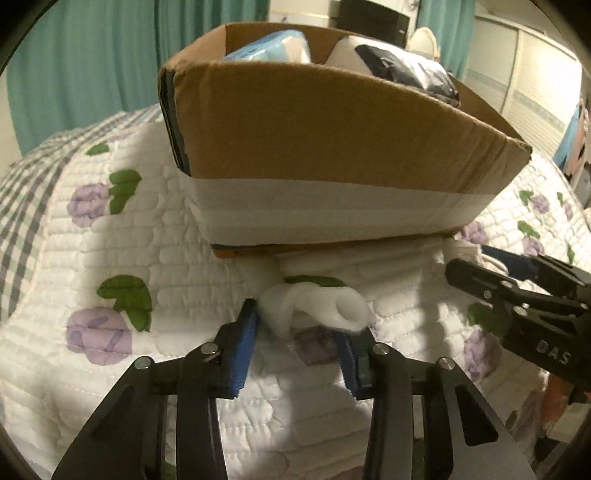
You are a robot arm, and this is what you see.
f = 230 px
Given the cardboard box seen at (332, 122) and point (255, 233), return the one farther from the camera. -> I think point (255, 233).
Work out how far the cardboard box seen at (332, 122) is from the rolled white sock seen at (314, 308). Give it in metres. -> It comes to 0.077 metres.
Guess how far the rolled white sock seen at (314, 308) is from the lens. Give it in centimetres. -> Maybe 10.0 centimetres.
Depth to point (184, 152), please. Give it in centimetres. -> 7.1 centimetres.
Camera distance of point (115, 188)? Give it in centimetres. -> About 14.4 centimetres.
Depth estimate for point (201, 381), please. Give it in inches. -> I'd estimate 2.5 inches.
